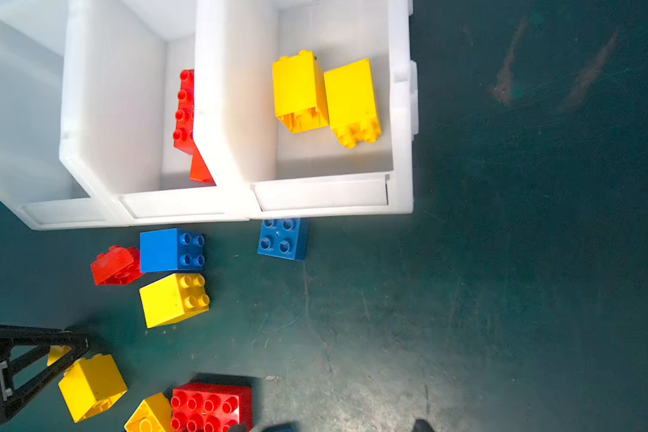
[request] If the yellow block at (301, 112) got shoved toward the small blue square brick at (171, 247), would it move to the right from the camera's view?
[reply] No
[request] If a printer prints this photo starting from its top edge, which of the small blue square brick at (171, 247) or the yellow block at (301, 112) gets printed first?
[reply] The yellow block
[request] If the robot collected items in top-down order as shown in the photo, which of the yellow block at (301, 112) or the small blue square brick at (171, 247) would be collected earlier?
[reply] The yellow block
[request] In this photo, which edge of the yellow block at (301, 112) faces toward the small blue square brick at (171, 247): left or right?
[reply] Left
[request] Drag the yellow brick at (174, 297) horizontally toward the nearest side edge of the frame. Which of its sides is at the front, left or right?
[reply] Left
